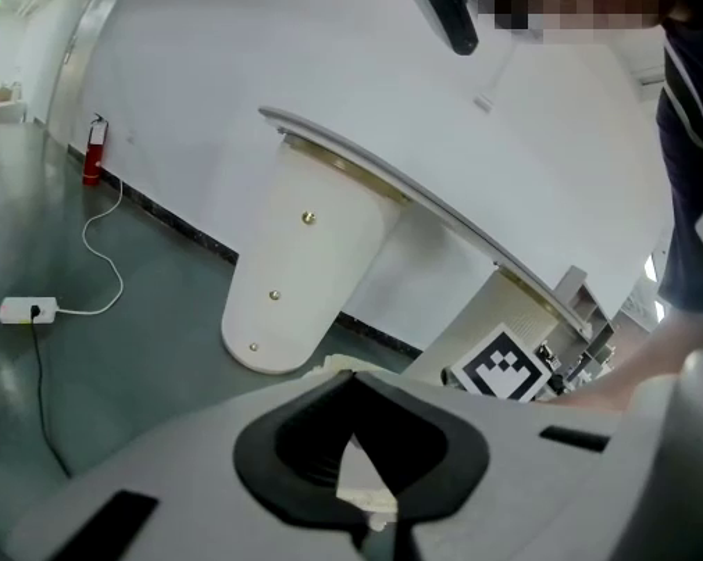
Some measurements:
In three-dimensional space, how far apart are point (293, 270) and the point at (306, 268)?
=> 30 millimeters
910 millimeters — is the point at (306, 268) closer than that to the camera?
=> yes
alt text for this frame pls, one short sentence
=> Tilted gripper-camera view of a room with a white-panelled table and part of a person at the right edge.
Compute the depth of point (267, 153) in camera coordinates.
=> 788 millimeters
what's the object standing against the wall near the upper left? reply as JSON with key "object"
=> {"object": "red fire extinguisher"}
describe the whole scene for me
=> A tilted wide-angle view of an indoor room with pale walls, a dark baseboard and a greenish-grey floor, with a dark gripper in the foreground. A table-like piece with a rounded white side panel stands by the wall, with a fire extinguisher and a white power strip with cables off to the left. On the right there's a black-and-white square marker, some shelving and part of a person in dark clothing.
